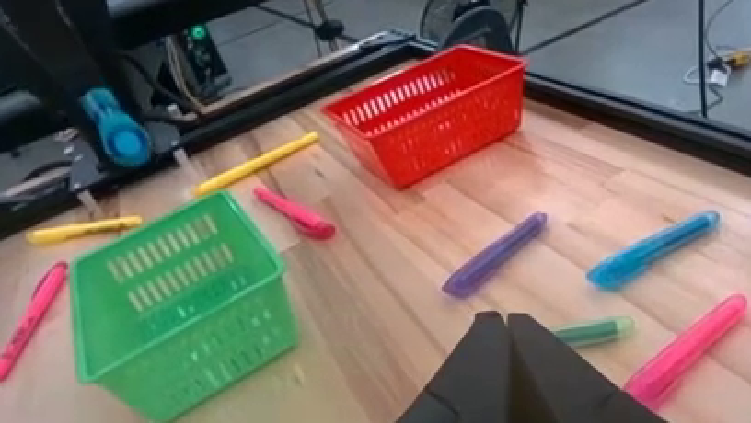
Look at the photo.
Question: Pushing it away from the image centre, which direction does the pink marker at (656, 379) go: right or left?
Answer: Right.

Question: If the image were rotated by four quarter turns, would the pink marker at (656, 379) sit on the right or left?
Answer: Right.

